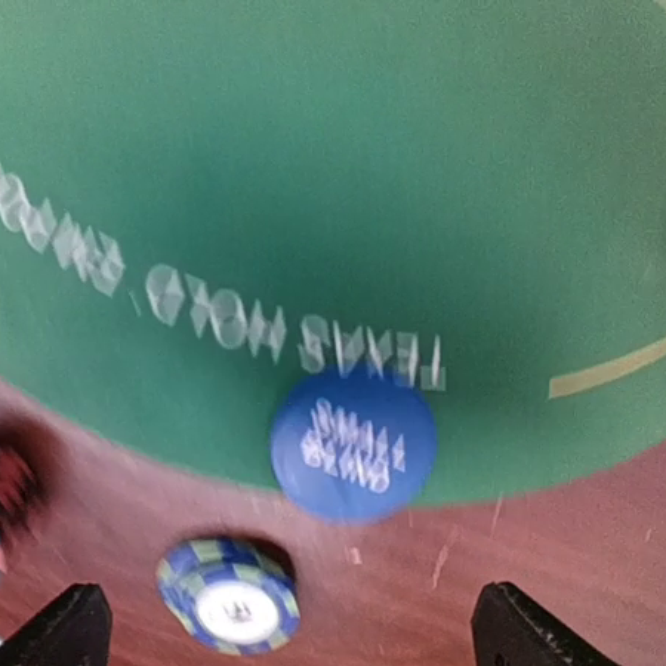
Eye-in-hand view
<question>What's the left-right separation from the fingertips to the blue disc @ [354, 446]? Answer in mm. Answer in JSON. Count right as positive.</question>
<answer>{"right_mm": 18}</answer>
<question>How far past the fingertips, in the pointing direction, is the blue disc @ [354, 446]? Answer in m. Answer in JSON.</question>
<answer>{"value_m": 0.053}</answer>
